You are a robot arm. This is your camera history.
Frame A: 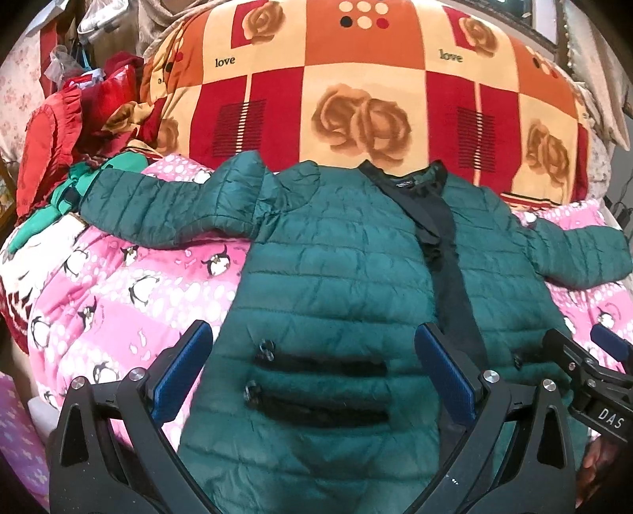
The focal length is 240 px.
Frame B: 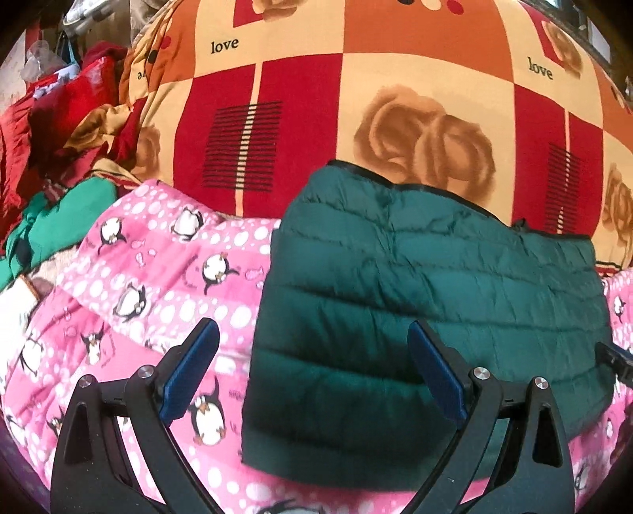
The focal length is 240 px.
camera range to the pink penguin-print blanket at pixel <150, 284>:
24.4 cm
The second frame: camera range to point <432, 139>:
26.2 cm
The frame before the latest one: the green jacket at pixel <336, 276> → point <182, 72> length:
65.1 cm
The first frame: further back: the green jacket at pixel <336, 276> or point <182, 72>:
point <182, 72>
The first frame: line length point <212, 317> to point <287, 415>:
13.1 cm
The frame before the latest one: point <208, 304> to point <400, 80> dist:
53.2 cm
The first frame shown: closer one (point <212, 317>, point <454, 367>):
point <454, 367>
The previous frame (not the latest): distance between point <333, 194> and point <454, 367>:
33.2 cm
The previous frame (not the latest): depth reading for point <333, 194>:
37.3 cm
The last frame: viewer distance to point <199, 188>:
34.4 cm
